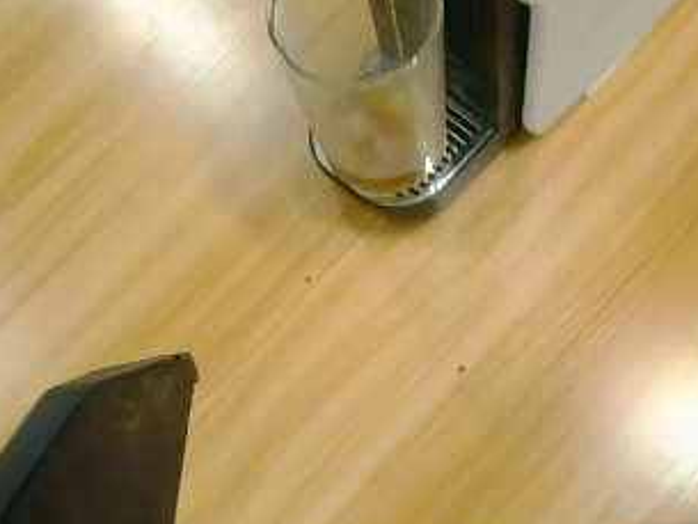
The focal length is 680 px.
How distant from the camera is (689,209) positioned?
361mm

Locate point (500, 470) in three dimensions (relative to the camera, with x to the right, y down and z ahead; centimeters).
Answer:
(7.3, 10.1, 31.7)

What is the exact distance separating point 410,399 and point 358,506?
6.1 cm

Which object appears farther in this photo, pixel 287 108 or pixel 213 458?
pixel 287 108

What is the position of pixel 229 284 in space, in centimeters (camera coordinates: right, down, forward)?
(-6.4, 1.4, 38.7)

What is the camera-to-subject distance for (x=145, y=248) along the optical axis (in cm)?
40.6

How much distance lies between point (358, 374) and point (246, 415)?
0.201 ft

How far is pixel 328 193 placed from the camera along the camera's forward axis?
0.40 m

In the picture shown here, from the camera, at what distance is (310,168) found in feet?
1.35

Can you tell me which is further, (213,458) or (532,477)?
(213,458)

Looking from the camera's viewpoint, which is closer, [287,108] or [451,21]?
[451,21]

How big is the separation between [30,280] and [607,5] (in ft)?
1.10

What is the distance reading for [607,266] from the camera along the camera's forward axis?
0.35 m

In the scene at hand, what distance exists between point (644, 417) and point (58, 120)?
0.38 metres

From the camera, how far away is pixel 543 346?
34.1 centimetres

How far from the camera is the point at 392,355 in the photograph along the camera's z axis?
1.161ft

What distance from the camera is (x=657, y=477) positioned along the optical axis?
11.88 inches
